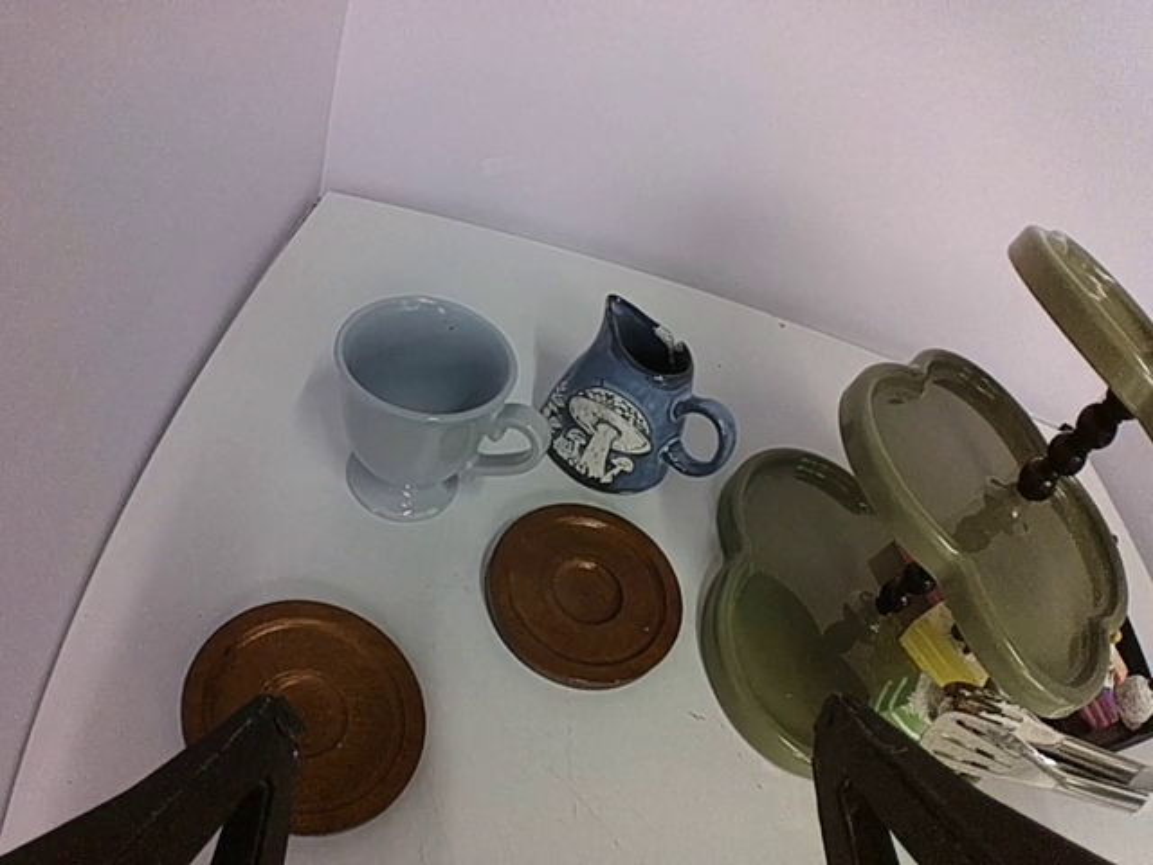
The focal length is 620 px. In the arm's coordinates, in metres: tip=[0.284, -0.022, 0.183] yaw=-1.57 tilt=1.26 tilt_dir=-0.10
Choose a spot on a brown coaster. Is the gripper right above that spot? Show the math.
Brown coaster: pixel (310, 653)
Going straight down, the gripper lands at: (421, 842)
Error right in the image: about -0.061 m
Error up in the image: about 0.077 m
Image right, in the arm's axes = (cos(yaw), sin(yaw)) = (cos(-1.57), sin(-1.57)) = (0.001, -1.000)
Image up, in the arm's axes = (-sin(yaw), cos(yaw)) = (1.000, 0.001)
Move = error right * image right + error up * image up = -0.061 * (0.001, -1.000) + 0.077 * (1.000, 0.001) = (0.077, 0.061) m
Goal = tip + move = (0.284, -0.022) + (0.077, 0.061) = (0.361, 0.039) m
Length of the move = sqrt(0.077^2 + 0.061^2) = 0.098 m
Lined up (within 0.02 m)? 0.098 >= 0.02, so no
